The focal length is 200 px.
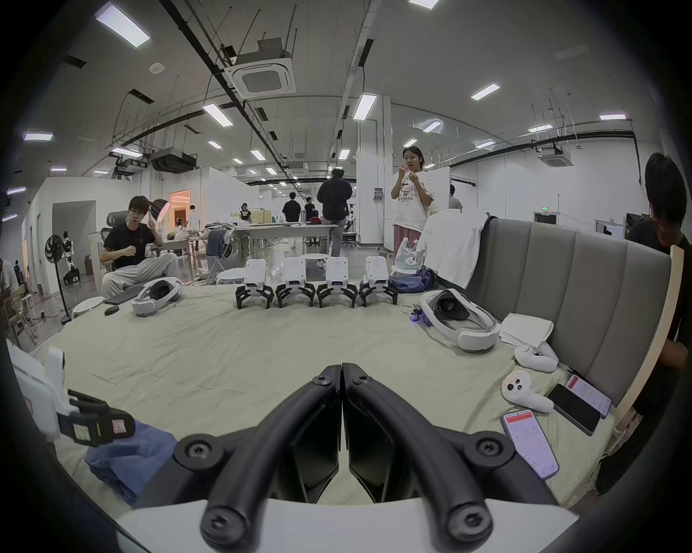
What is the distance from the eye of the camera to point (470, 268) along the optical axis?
665 millimetres

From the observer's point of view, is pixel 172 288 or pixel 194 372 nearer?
pixel 194 372

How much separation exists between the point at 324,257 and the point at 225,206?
6.567 metres

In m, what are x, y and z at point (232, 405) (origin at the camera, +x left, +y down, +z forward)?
(0.215, 0.244, 0.297)

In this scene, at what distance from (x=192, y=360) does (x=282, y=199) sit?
8.129 metres

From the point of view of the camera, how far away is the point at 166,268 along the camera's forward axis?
1.398 meters

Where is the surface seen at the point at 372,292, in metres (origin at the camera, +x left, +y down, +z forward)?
(-0.105, 0.063, 0.831)

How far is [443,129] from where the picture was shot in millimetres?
5817

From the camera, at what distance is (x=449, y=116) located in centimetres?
530.3

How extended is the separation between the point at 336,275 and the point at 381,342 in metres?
0.343

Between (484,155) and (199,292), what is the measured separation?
882.2 centimetres

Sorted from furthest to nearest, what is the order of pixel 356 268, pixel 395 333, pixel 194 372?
pixel 356 268 > pixel 395 333 > pixel 194 372

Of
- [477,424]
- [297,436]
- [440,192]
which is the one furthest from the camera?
[440,192]

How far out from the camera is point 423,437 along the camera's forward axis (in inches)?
1.89

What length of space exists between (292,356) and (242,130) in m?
8.035

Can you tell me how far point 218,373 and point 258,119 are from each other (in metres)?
7.889

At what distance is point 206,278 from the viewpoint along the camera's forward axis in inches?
105.14

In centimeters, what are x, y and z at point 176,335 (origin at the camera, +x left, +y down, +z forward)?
(54.7, 18.9, 49.2)

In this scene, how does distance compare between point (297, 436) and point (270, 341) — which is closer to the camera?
point (297, 436)

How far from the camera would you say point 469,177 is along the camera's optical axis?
6861mm

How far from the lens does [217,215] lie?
602.3 centimetres

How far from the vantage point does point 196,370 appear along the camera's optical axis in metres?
0.368

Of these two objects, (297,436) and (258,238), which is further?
(258,238)
